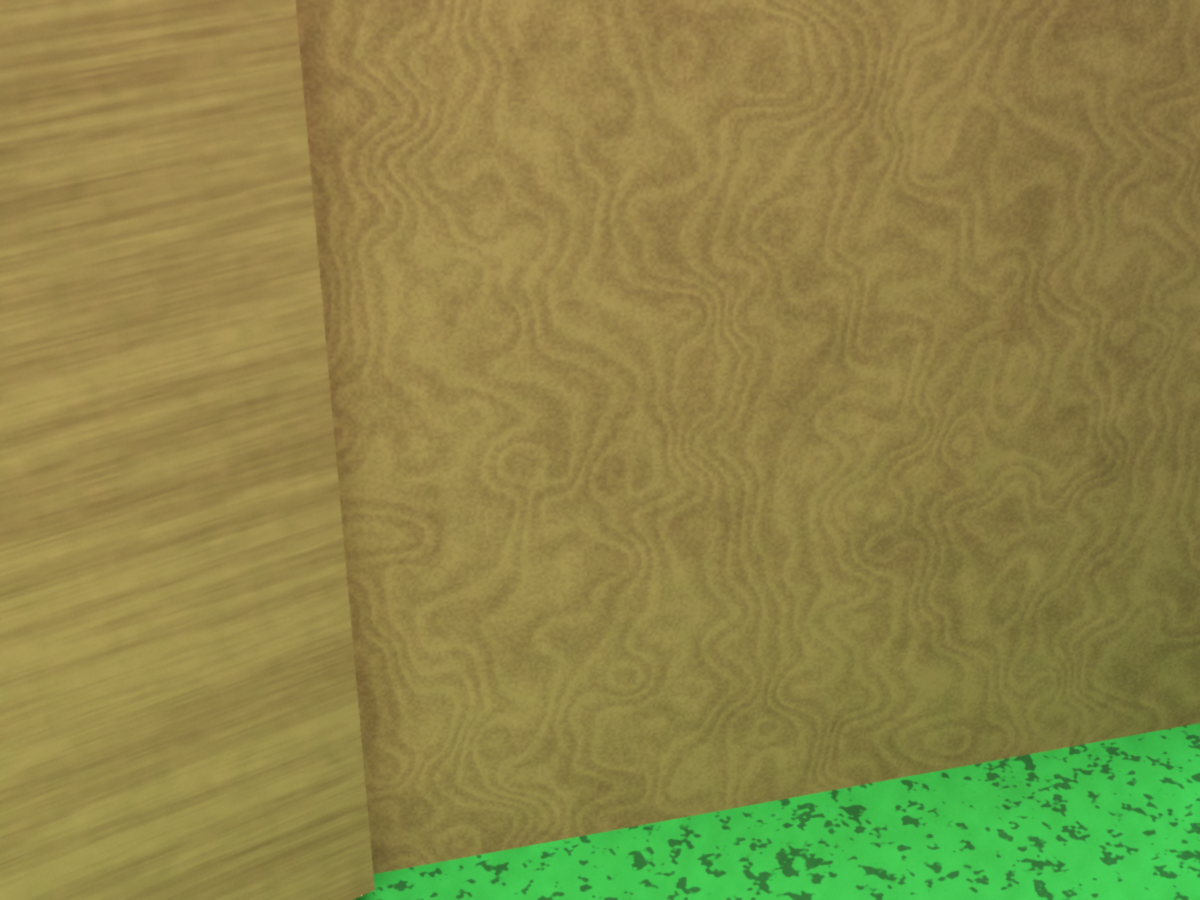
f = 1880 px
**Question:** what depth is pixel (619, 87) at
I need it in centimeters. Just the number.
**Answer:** 41.1

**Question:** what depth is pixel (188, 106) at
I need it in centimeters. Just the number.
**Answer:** 37.0

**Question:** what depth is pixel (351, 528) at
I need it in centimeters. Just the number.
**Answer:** 44.2

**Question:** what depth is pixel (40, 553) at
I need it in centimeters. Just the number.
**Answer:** 38.8

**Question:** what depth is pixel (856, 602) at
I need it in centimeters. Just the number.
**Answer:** 49.1

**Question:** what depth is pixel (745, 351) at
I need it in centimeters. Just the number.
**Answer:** 44.9

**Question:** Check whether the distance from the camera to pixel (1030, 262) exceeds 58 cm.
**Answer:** No.

